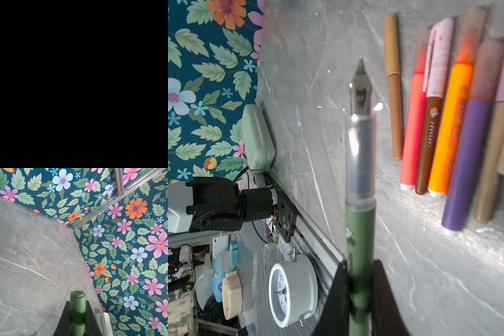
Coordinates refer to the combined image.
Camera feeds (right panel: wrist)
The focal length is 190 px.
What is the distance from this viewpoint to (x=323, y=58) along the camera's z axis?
0.977 feet

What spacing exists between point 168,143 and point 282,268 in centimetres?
52.2

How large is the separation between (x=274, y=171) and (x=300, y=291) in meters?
0.258

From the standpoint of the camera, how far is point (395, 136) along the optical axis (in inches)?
7.22

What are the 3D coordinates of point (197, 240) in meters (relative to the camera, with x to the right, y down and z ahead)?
(-0.241, 0.118, 0.371)

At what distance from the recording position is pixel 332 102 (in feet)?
0.925

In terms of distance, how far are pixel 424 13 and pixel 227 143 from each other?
0.663 meters

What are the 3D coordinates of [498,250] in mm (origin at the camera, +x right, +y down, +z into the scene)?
(116, 56, 125)

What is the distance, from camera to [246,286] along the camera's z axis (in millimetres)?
654

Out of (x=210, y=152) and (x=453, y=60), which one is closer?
(x=453, y=60)

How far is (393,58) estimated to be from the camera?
0.182 meters

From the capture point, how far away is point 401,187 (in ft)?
0.589

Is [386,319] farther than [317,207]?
No

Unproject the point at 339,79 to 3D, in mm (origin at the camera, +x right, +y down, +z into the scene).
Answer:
(6, -118, 268)

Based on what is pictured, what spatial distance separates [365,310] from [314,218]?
250mm

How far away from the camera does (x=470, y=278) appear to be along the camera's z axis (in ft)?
0.460

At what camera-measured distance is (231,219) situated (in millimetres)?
365

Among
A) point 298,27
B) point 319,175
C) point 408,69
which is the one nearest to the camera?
point 408,69

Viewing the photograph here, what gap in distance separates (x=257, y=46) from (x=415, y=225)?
671 mm

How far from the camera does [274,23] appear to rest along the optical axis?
46.1 cm

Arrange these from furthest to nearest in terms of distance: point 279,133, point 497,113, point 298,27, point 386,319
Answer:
point 279,133 → point 298,27 → point 497,113 → point 386,319

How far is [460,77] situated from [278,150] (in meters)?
0.392

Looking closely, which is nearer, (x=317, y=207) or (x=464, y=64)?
(x=464, y=64)
